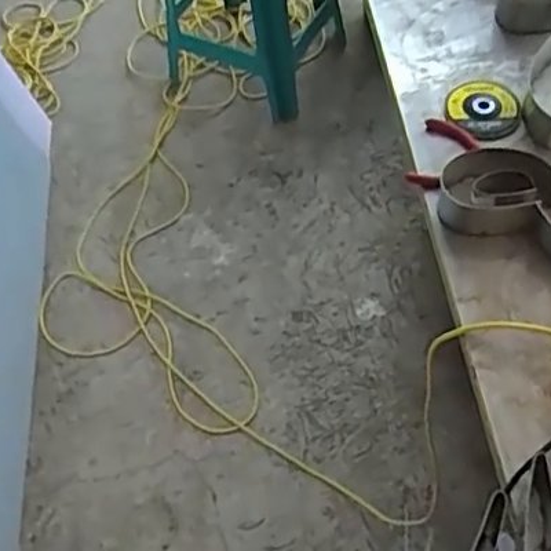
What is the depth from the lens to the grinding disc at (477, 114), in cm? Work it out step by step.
Opposite edges: (443, 110), (520, 110)
Real size parallel to the image plane ~ 9.8 cm
Size in pixels = 520 - 443 = 77 px
Focal length ~ 800 px
Distance = focal length * real size / size in pixels = 800 * 9.8 / 77 = 101.8 cm
